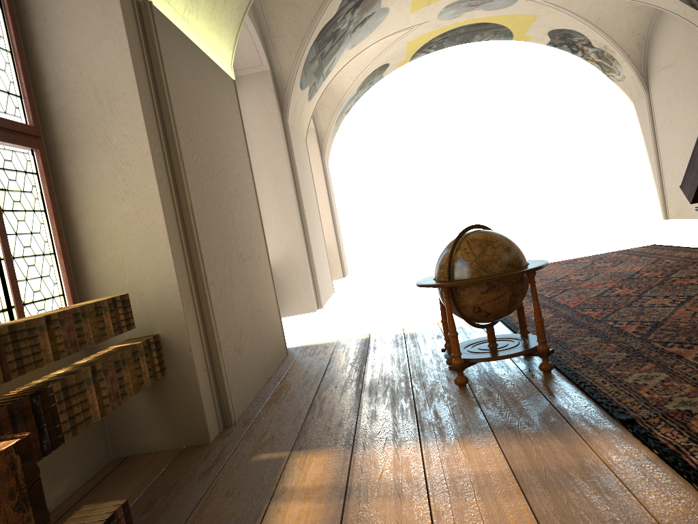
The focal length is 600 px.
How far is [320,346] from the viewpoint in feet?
29.2

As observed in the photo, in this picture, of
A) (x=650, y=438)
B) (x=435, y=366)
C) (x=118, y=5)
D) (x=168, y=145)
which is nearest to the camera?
(x=650, y=438)

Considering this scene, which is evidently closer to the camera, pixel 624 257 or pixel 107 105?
pixel 107 105

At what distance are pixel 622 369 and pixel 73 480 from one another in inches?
180

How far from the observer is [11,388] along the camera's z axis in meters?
4.21

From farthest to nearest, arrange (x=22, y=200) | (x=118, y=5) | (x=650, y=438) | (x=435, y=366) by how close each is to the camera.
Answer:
(x=435, y=366), (x=118, y=5), (x=22, y=200), (x=650, y=438)

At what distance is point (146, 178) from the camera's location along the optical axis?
515cm

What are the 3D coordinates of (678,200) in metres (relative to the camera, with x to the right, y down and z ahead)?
(10.66, -2.36, 19.55)

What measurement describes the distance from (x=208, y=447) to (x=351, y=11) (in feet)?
37.4

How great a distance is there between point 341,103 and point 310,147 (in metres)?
1.79

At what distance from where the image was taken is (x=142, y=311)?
525cm

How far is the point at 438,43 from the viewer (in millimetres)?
21112

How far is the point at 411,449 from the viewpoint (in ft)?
14.1

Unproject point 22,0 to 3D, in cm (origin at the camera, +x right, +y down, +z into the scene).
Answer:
(-275, -230, 509)

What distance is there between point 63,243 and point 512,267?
3909 mm

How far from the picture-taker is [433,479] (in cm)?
374

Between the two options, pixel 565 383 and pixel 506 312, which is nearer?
pixel 565 383

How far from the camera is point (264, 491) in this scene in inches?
159

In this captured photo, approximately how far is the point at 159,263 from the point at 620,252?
1124 centimetres

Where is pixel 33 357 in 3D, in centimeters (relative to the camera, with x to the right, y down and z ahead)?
(-181, 48, 347)

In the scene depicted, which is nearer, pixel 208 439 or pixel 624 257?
pixel 208 439

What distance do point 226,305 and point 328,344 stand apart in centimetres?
303

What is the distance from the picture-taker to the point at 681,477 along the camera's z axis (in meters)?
3.21
